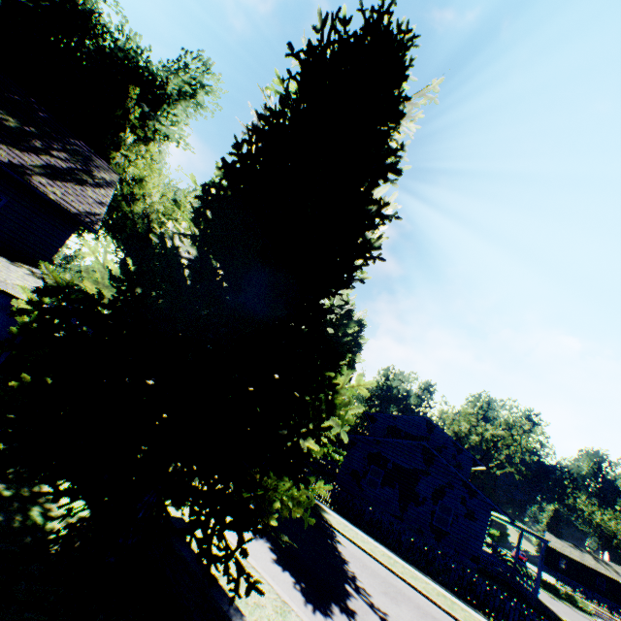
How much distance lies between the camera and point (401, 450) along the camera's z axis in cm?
2369

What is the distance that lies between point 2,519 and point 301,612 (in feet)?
21.9

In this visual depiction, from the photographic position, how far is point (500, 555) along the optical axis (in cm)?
3017

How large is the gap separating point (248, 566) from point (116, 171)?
64.7 feet

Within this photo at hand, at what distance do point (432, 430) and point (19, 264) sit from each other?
3474 cm

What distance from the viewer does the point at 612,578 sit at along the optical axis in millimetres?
51781

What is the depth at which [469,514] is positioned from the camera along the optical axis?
2103 centimetres

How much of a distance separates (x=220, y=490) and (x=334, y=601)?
5.63 m

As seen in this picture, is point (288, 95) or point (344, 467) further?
point (344, 467)

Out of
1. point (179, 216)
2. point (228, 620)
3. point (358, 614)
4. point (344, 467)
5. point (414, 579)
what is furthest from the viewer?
point (344, 467)

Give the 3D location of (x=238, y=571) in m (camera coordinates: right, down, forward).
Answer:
(-1.20, 4.33, 5.16)

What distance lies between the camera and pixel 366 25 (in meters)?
8.46

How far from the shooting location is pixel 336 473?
131ft

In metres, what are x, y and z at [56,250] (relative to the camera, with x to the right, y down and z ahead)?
(-9.98, -2.35, 12.21)

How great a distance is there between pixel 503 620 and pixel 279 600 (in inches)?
517

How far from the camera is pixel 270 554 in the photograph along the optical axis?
379 inches

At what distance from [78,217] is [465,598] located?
24.1 metres

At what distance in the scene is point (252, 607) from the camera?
6.56 meters

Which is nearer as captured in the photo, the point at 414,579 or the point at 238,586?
the point at 238,586

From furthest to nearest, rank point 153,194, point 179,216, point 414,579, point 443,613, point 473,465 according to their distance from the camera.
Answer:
point 473,465 > point 179,216 > point 153,194 > point 414,579 > point 443,613

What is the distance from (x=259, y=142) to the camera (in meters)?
8.73

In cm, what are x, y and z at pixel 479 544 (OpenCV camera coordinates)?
(1103, 1526, 2022)

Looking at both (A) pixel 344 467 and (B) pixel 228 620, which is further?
(A) pixel 344 467
